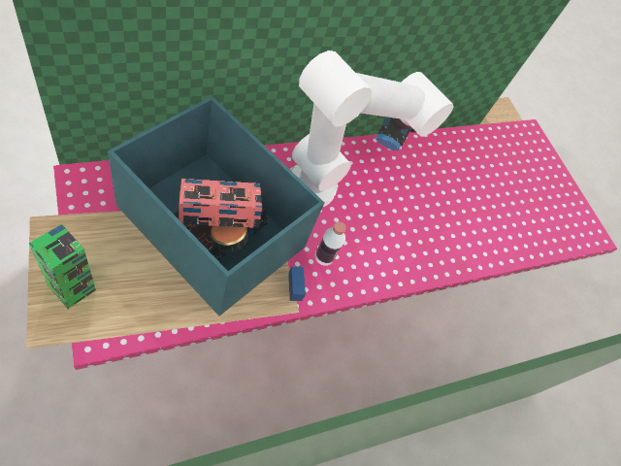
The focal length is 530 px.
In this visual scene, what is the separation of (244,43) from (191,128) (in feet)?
1.03

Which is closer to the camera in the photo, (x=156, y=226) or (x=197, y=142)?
(x=156, y=226)

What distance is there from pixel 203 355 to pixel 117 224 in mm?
765

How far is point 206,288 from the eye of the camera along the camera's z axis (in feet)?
3.99

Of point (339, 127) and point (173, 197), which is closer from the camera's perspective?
point (339, 127)

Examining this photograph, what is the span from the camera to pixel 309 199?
49.30 inches

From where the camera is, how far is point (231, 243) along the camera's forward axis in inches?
47.32

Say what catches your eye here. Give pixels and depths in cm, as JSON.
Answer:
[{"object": "block", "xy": [296, 283], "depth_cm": 130.8}, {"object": "can", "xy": [229, 238], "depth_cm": 120.9}, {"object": "box", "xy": [219, 203], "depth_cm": 117.5}]

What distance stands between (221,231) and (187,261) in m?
0.10

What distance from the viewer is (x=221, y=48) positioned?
145.6cm

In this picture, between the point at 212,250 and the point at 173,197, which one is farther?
the point at 173,197

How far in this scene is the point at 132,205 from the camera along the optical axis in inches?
49.48

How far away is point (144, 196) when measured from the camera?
1.17 m

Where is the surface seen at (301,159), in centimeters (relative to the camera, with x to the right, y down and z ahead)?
(-2.4, -19.3, 138.7)

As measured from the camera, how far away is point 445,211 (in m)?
1.59

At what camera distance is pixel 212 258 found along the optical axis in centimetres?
109.1

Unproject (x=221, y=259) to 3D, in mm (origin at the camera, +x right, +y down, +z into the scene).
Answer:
(-226, 68, 1337)

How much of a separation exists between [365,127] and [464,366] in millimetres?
1039
